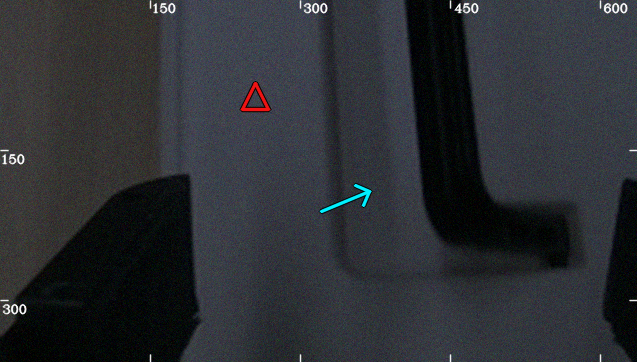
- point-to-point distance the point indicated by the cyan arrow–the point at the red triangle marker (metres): 0.033
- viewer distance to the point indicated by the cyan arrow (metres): 0.151
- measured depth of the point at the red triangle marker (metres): 0.150
